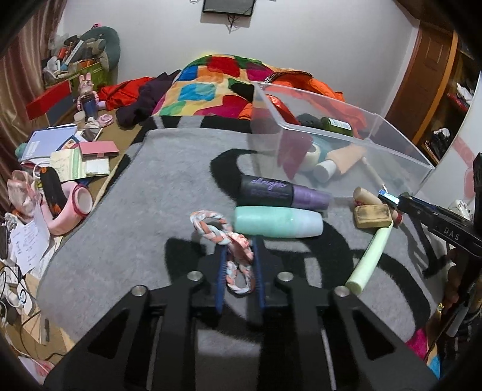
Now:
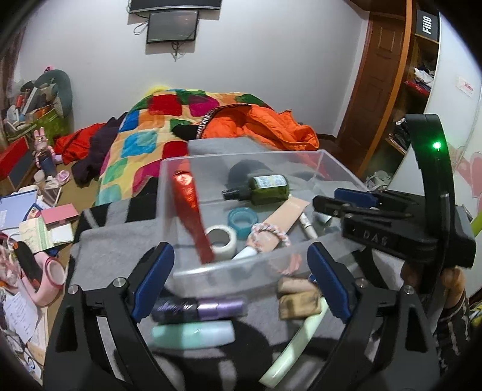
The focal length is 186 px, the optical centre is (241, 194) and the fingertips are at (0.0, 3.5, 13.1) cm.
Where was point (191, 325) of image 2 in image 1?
[282, 209]
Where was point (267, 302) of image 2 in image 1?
[343, 210]
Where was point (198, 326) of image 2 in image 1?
[289, 211]
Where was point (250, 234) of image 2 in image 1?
[327, 154]
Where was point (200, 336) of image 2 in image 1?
[291, 222]
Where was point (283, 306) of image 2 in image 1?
[360, 213]
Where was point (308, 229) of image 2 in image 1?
[369, 167]
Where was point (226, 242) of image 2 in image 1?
[312, 151]
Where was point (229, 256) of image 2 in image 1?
[314, 162]
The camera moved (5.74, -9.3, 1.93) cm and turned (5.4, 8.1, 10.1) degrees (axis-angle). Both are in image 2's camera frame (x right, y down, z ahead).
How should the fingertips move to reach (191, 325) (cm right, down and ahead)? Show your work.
Match in image 1: (282, 209)
Lens distortion: too large to triangulate
Depth: about 12.5 cm
Right of the camera: about -4.3 cm
Down from the camera: about 11.2 cm
Offset = (right, down, depth) - fingertips = (-4.3, 11.2, 12.5) - (0.0, 3.5, 13.1) = (-4.3, 7.7, -0.6) cm
Between the fingers? no
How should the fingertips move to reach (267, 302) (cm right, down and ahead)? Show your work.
Match in image 1: (343, 210)
Lens distortion: too large to triangulate
Depth: about 16.4 cm
Right of the camera: about 2.7 cm
Down from the camera: about 11.0 cm
Offset = (right, down, depth) - fingertips = (2.7, 11.0, 16.4) - (0.0, 3.5, 13.1) = (2.7, 7.5, 3.3) cm
Between the fingers? no
